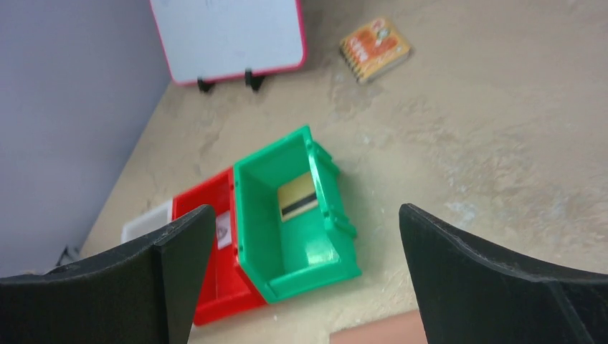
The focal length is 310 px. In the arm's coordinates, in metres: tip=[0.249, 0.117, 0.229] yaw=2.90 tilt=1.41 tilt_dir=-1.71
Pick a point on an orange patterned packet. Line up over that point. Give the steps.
Orange patterned packet: pixel (375, 49)
Spot straight below the gripper: (422, 277)
Gap right in the image ≈ -0.009 m
Gap up in the image ≈ 0.321 m
Image right, in the arm's axes = (cos(yaw), sin(yaw)) = (cos(2.90), sin(2.90)) = (-0.971, 0.239)
Image up, in the arm's axes = (-sin(yaw), cos(yaw)) = (-0.239, -0.971)
Move = gap right · image right + gap up · image up = -0.009 · (-0.971, 0.239) + 0.321 · (-0.239, -0.971) = (-0.068, -0.314) m
Goal = tip + move = (0.249, 0.117) + (-0.068, -0.314) = (0.181, -0.197) m
Distance to move = √((-0.068)² + (-0.314)²) = 0.321 m
Lined up before moving (within 0.02 m)? 0.321 ≥ 0.02, so no
